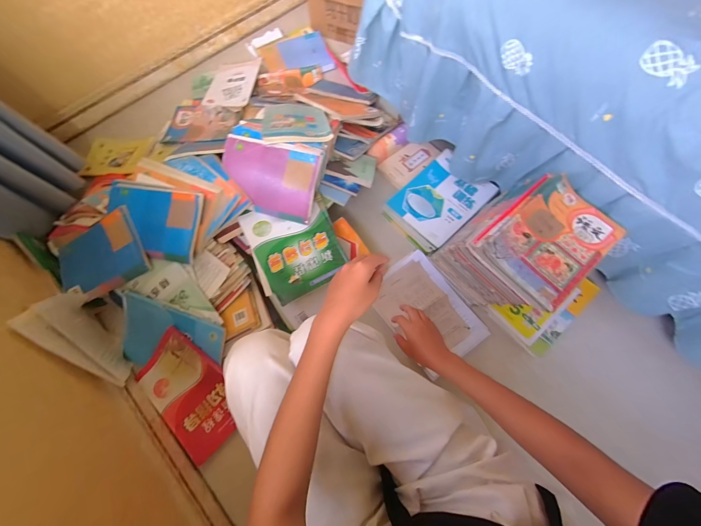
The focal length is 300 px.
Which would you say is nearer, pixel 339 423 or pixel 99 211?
pixel 339 423

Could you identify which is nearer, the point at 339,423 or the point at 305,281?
the point at 339,423

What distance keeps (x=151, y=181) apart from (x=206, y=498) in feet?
2.649

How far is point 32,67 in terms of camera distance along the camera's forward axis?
3.002ft

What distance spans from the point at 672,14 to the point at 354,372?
0.792 meters

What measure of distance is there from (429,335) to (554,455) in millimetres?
235

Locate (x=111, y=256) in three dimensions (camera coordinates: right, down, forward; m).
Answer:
(-0.673, -0.020, 0.832)

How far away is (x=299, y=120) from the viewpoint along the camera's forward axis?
0.844m

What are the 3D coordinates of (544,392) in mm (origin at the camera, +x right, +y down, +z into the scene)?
(532, 354, 808)

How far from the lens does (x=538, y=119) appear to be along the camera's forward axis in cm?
64.5

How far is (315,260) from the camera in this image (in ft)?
2.539

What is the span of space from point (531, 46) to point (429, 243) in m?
0.487

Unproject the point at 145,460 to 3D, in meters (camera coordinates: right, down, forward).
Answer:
(-0.449, 0.432, 0.647)

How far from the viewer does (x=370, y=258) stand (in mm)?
416

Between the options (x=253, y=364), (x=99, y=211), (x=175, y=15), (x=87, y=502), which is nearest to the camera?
(x=253, y=364)

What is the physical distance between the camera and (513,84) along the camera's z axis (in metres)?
0.634

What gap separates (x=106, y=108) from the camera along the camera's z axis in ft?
3.629

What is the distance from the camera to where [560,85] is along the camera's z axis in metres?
0.583

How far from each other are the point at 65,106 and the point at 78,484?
1176mm

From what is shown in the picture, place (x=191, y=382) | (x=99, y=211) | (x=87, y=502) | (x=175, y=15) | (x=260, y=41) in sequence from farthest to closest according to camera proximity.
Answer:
(x=260, y=41) > (x=175, y=15) > (x=99, y=211) > (x=191, y=382) > (x=87, y=502)

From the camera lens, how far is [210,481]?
736 mm

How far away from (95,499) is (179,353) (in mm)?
303

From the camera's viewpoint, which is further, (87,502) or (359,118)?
(359,118)
